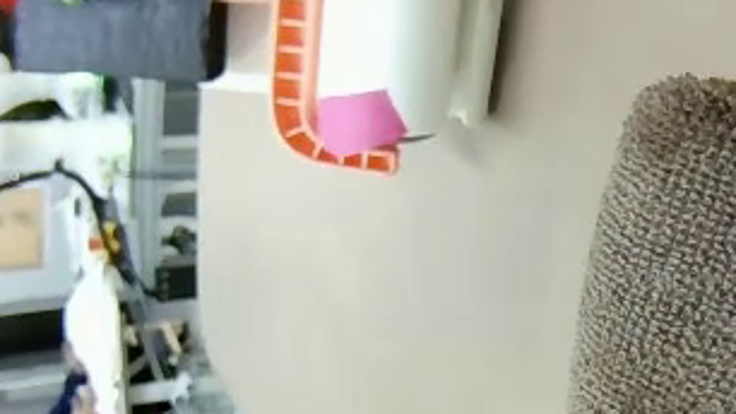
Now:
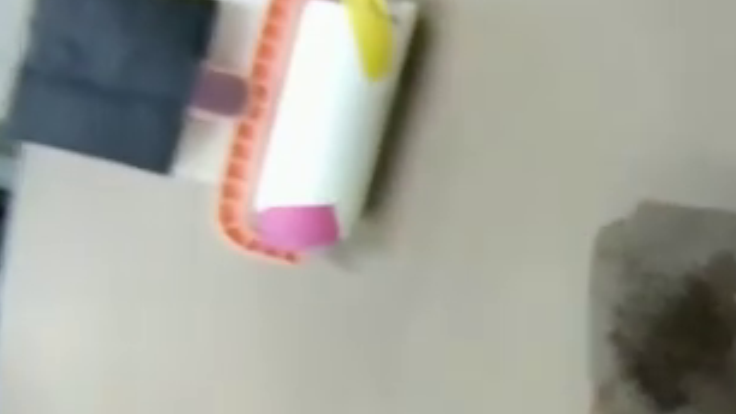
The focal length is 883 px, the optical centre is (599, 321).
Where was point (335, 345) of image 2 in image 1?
[465, 281]
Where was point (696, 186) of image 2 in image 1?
out of view
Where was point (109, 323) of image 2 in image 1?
[271, 233]
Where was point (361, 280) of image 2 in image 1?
[487, 196]
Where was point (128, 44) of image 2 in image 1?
out of view
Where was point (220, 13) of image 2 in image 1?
out of view
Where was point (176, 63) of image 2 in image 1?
out of view
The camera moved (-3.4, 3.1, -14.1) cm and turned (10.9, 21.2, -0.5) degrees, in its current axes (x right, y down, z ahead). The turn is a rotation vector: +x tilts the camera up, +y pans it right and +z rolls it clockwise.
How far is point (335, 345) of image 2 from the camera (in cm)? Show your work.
Match in image 1: (465, 281)
Lens distortion: too large to triangulate
Estimated depth ≈ 42.7 cm
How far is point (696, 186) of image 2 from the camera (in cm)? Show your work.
Match in image 1: out of view, so can't triangulate
Estimated depth ≈ 32.8 cm
